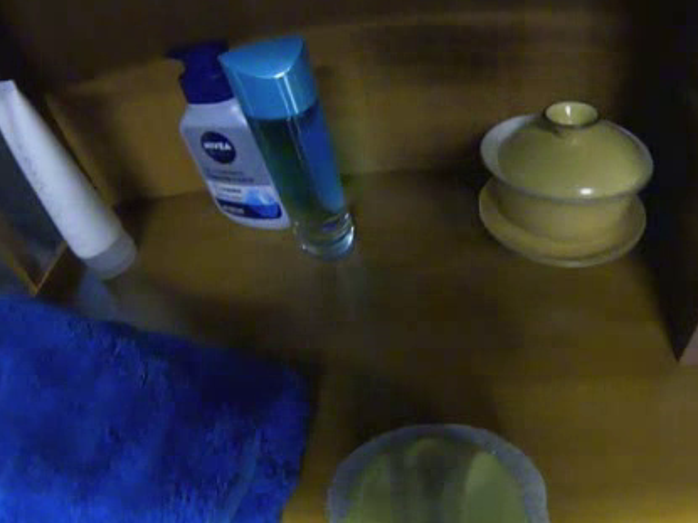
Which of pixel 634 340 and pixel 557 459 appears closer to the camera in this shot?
pixel 557 459

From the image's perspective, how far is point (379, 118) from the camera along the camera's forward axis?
321 mm

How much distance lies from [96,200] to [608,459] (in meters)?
0.318

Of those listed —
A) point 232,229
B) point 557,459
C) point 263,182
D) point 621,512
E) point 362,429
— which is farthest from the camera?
point 232,229

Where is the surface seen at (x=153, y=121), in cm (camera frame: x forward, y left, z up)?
(34.0, 13.0, 10.9)

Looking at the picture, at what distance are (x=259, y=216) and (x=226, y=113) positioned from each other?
82mm

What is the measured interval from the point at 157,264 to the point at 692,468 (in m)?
0.318

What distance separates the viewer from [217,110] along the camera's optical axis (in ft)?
0.884

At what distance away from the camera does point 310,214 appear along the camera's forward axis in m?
0.285

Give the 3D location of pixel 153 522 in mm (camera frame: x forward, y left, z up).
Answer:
(158, 70, -96)

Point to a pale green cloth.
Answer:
(434, 510)

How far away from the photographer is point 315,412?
0.771 ft

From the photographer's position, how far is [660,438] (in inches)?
7.47

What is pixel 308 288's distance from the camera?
0.292 meters

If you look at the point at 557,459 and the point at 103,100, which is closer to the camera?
the point at 557,459

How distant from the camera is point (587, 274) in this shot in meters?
0.261

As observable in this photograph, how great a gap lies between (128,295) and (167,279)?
0.027 metres

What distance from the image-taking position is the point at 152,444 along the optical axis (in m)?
0.174
